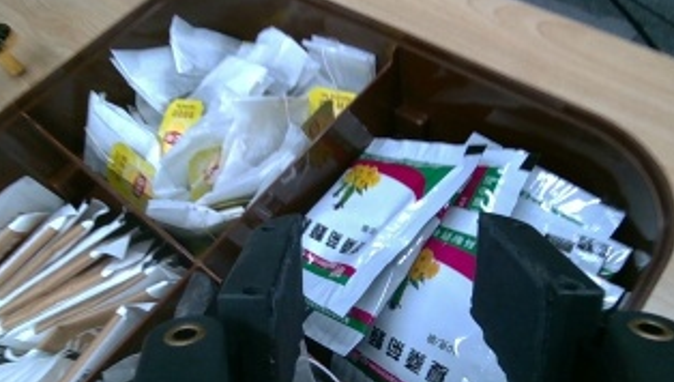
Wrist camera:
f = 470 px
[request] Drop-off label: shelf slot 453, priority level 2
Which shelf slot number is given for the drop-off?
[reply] Slot 453
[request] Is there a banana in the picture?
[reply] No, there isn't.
[request] The spot at pixel 314,181 — depth?
[reply] 20.2 cm
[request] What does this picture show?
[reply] A dark brown divided tray on a wooden surface holds tea bags, printed packets and thin paper-wrapped items, with black gripper fingers in front.
[request] I want to know how far the compartment box at pixel 638,189 is from the camera.
[reply] 15.7 cm
